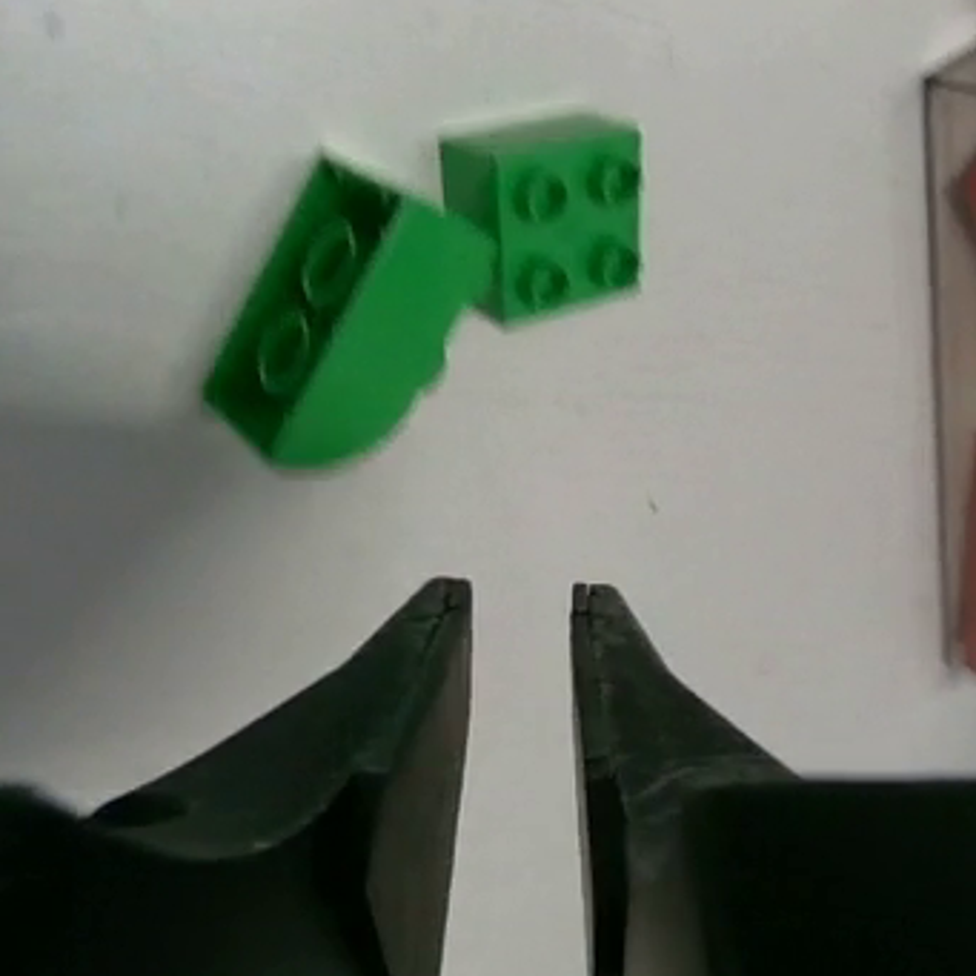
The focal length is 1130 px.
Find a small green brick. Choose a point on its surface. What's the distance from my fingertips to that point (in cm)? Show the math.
Where the fingertips would meet: at (519, 607), depth ≈ 14.9 cm
Small green brick: at (553, 184), depth ≈ 19.6 cm
Forward = object depth - fingertip depth = 19.6 - 14.9 = 4.7 cm
Right of the fingertips ≈ 0.4 cm
Down from the fingertips ≈ -6.8 cm
Straight-line distance = √(forward² + right² + down²) = √(4.7² + 0.4² + (-6.8)²) = 8.3 cm
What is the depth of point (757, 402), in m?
0.284
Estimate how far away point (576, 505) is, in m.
0.261
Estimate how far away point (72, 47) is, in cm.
16.1
